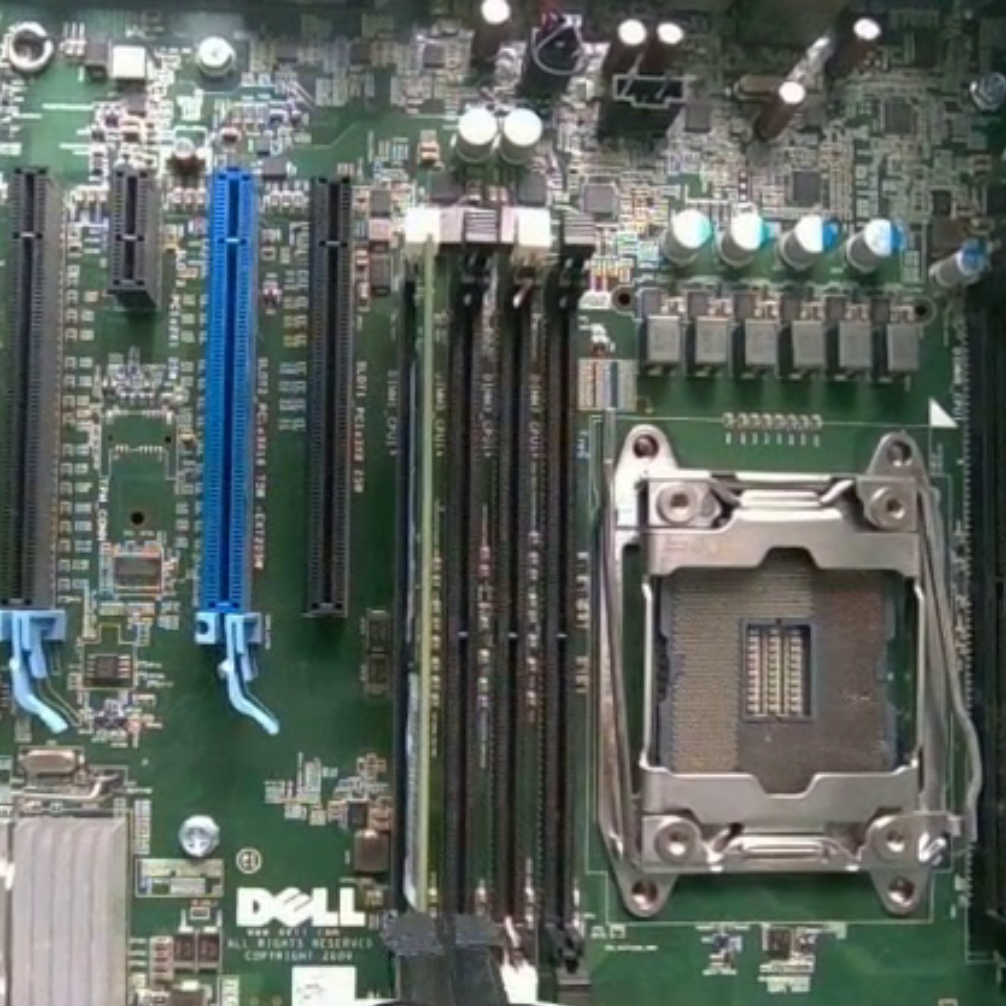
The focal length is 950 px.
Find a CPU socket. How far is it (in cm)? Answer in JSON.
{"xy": [780, 705], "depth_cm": 20.1}
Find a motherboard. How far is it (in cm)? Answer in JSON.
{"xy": [293, 476], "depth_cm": 20.1}
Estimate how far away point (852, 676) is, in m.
0.202
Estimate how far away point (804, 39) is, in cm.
20.7
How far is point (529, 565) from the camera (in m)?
0.200
